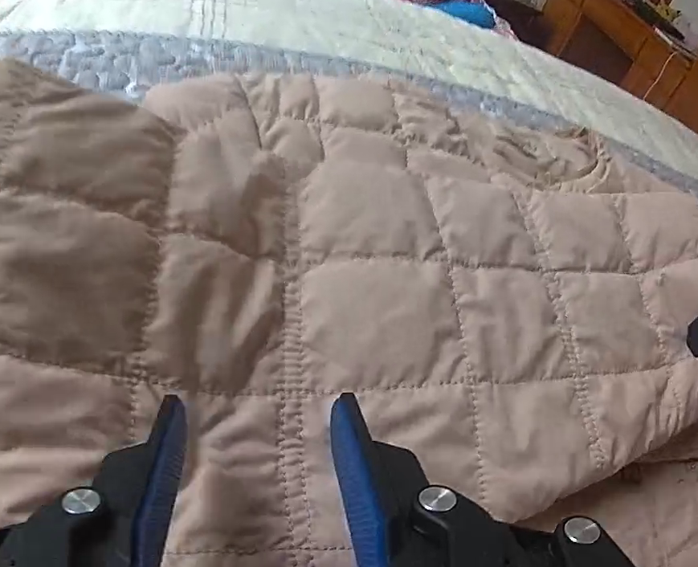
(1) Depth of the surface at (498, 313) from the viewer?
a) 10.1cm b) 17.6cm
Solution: b
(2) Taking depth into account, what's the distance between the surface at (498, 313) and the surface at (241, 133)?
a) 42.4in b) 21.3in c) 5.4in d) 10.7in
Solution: c
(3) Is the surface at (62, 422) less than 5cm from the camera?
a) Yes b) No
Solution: b
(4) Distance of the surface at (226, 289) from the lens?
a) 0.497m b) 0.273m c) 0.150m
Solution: c
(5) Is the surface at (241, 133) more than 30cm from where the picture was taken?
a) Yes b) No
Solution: b
